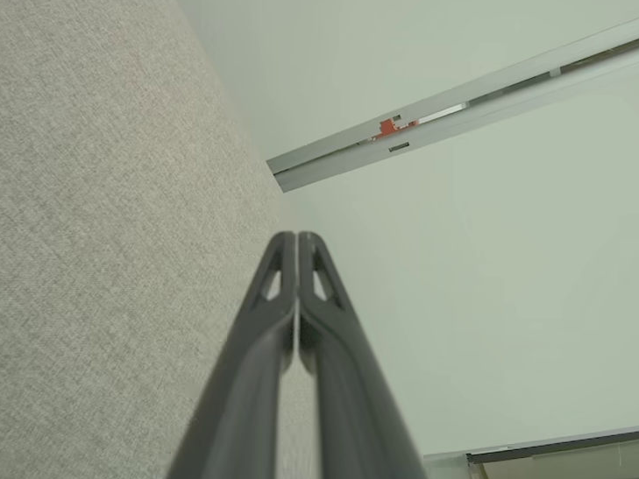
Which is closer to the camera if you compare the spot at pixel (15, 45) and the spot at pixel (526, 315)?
The spot at pixel (15, 45)
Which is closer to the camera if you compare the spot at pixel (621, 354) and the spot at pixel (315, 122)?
The spot at pixel (315, 122)
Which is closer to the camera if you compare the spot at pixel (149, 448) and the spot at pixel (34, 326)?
The spot at pixel (34, 326)
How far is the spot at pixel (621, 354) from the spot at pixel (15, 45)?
1218 millimetres
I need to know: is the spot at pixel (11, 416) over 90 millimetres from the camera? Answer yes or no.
Yes
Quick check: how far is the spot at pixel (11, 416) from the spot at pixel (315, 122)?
656 millimetres
